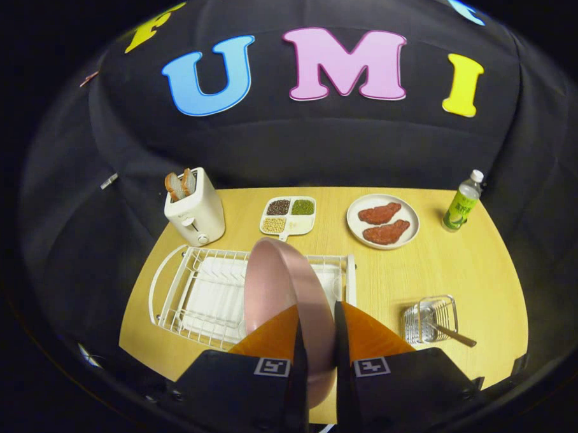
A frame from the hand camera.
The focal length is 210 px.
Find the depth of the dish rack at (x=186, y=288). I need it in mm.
462
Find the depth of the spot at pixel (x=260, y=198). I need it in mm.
703
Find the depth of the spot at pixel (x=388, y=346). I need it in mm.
72
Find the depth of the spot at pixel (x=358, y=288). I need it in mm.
410
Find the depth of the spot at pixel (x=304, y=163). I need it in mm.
699
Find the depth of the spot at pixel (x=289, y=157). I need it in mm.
688
